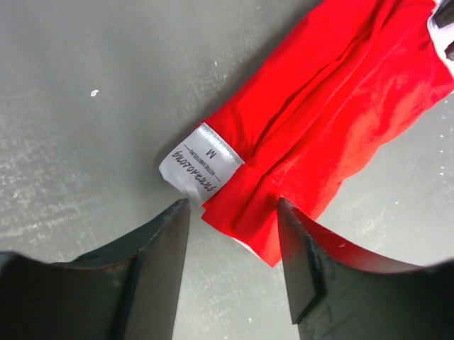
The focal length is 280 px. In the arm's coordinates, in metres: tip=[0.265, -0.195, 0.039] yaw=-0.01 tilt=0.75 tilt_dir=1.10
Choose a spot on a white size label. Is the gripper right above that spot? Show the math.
White size label: at (203, 162)
Going straight down, the gripper lands at: (232, 206)
Error right in the image ≈ -0.013 m
Error up in the image ≈ 0.024 m
Image right, in the arm's axes = (cos(yaw), sin(yaw)) = (cos(-0.01), sin(-0.01)) = (1.000, -0.010)
Image up, in the arm's axes = (-sin(yaw), cos(yaw)) = (0.010, 1.000)
Move = error right · image right + error up · image up = -0.013 · (1.000, -0.010) + 0.024 · (0.010, 1.000) = (-0.013, 0.024) m
Goal = tip + move = (0.265, -0.195) + (-0.013, 0.024) = (0.252, -0.171) m
Length of the move = √((-0.013)² + 0.024²) = 0.027 m
Lined up (within 0.02 m)? 0.027 ≥ 0.02, so no
